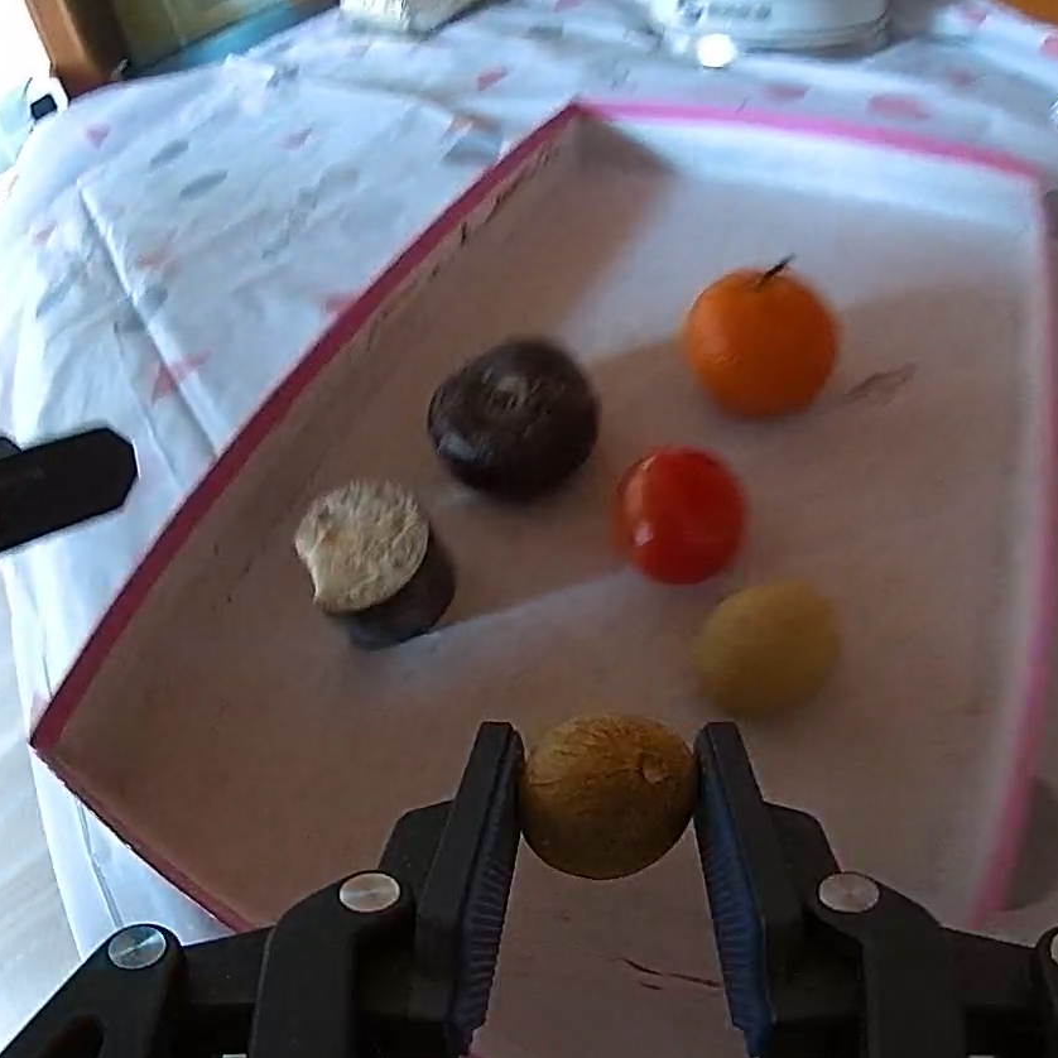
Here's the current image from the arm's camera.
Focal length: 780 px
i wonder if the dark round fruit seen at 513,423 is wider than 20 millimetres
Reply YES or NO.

YES.

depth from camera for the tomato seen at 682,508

16.0 centimetres.

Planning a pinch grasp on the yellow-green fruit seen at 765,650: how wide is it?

2.8 centimetres.

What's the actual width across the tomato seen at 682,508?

2.7 centimetres.

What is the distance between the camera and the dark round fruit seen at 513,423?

18.0 centimetres.

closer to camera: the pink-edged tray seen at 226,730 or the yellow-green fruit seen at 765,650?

The yellow-green fruit.

